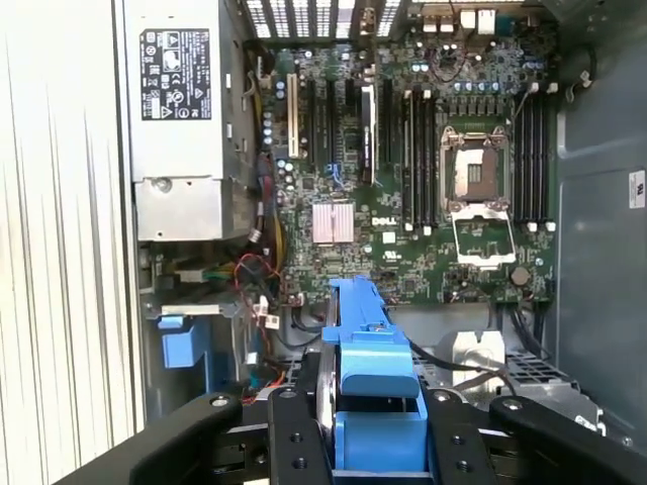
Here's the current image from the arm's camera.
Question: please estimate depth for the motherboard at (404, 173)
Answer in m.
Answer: Approximately 0.429 metres.

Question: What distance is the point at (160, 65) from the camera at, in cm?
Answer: Close to 28.0 centimetres.

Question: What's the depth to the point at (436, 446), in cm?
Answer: I'd estimate 8.1 centimetres.

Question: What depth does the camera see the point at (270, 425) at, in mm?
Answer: Roughly 86 millimetres.

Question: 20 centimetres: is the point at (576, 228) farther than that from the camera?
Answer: yes

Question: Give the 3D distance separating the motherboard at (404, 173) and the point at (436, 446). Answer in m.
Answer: ~0.373 metres

